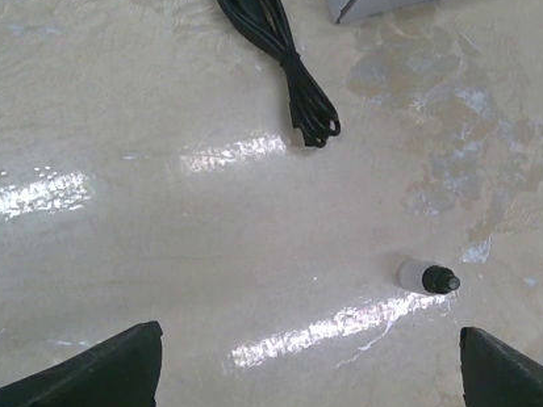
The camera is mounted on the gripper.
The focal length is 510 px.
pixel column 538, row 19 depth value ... 346 mm
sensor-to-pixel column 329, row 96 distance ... 317 mm
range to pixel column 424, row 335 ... 321 mm
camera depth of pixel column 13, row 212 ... 285 mm
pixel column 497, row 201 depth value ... 334 mm
